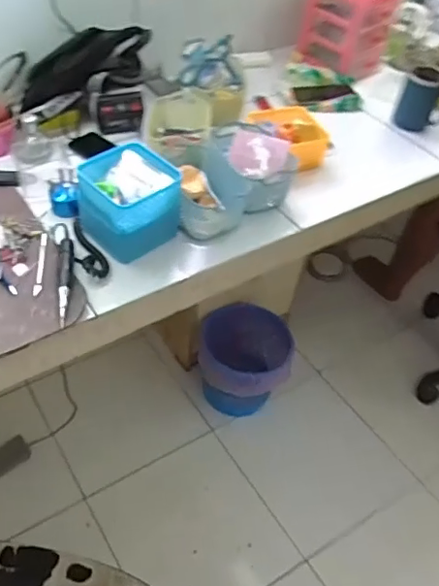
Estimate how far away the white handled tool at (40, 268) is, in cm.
88.6
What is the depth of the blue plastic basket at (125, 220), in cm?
90.9
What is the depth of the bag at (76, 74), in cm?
111.7
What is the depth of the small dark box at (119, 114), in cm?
113.0
